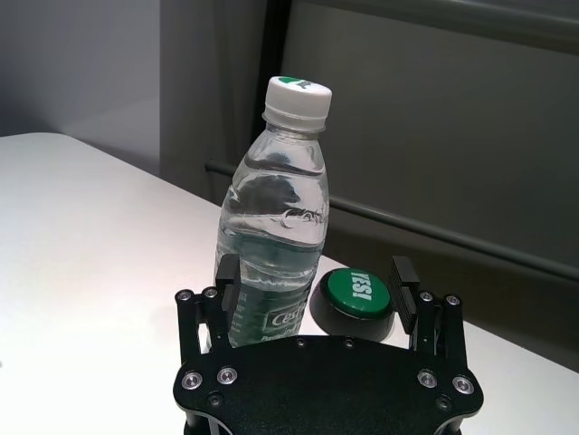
Depth reading at pixel [413, 355]? Answer in a sentence.

In camera coordinates, pixel [413, 355] has a depth of 107 mm.

In three-dimensional space, how far apart are pixel [562, 178] and pixel [470, 133]? Answer in a sentence.

As the crow flies, pixel [562, 178] to pixel [470, 133] is 197 mm.

I need to know which of pixel [26, 333] and pixel [562, 178] is farther from the camera. Answer in a sentence.

Measured from the camera, the farther of pixel [26, 333] and pixel [562, 178] is pixel [562, 178].

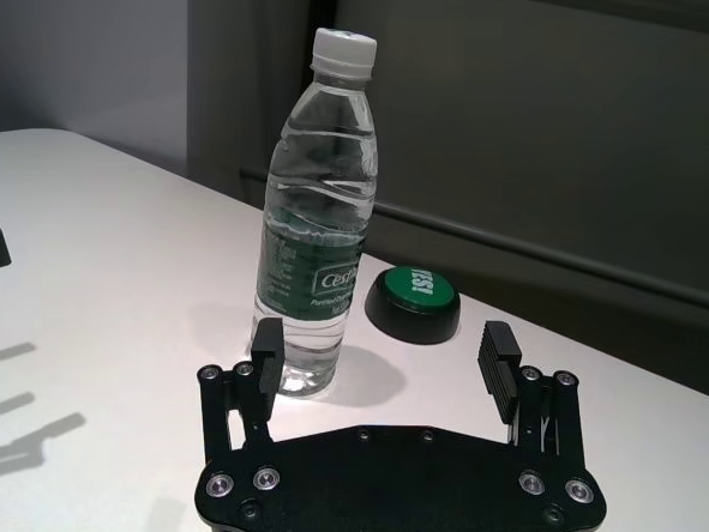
Depth reading at pixel [191, 58]? Answer in a sentence.

In camera coordinates, pixel [191, 58] has a depth of 584 mm.

In three-dimensional space, how far apart are pixel [666, 303] and pixel [328, 355]? Answer in a sentence.

As the crow flies, pixel [666, 303] to pixel [328, 355] is 807 mm.

I need to know which of pixel [422, 44] and pixel [328, 355] is farther from the camera. Answer in a sentence.

Measured from the camera, the farther of pixel [422, 44] and pixel [328, 355] is pixel [422, 44].

